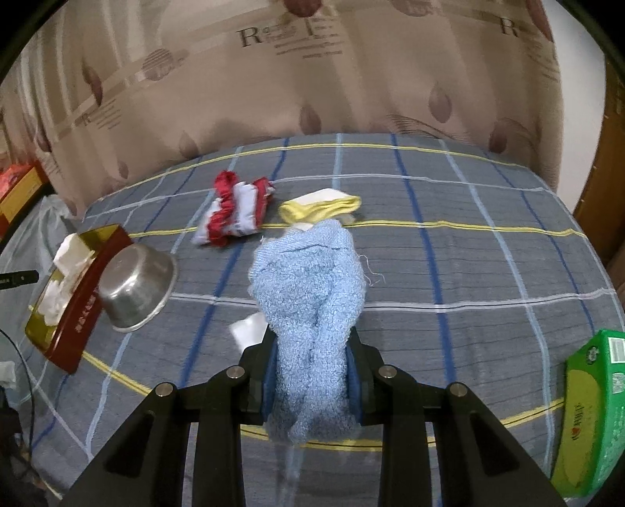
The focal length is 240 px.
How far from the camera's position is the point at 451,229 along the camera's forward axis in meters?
0.24

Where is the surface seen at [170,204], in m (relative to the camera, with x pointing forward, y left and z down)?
(0.382, 0.262, -0.113)

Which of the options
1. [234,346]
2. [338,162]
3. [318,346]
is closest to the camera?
[318,346]

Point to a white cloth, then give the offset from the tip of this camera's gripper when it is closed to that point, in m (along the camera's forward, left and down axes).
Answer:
(248,328), offset (0.047, 0.049, 0.012)

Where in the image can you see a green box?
[590, 413]

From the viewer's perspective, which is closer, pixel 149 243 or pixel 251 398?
pixel 251 398

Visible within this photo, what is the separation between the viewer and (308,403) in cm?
8.5

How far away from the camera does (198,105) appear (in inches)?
15.33

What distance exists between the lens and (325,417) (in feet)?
0.27

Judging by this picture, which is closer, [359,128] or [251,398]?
[251,398]

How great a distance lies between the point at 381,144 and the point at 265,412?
0.45 meters

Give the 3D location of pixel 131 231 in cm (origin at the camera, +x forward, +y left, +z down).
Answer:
(35.2, 33.2, -6.2)

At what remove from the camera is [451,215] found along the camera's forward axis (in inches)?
10.20

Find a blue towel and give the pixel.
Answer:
(309, 281)

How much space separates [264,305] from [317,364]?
0.123ft

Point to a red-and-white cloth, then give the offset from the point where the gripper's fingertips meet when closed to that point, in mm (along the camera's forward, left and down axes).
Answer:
(234, 213), offset (139, 90, -97)

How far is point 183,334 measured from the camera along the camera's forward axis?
0.20 meters

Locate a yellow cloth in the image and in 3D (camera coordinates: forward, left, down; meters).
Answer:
(320,205), at (0.243, -0.010, -0.061)

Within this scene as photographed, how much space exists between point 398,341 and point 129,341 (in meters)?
0.27

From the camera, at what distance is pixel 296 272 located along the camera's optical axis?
4.26 inches

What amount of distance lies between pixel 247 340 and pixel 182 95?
518 mm

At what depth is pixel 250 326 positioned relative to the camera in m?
0.18
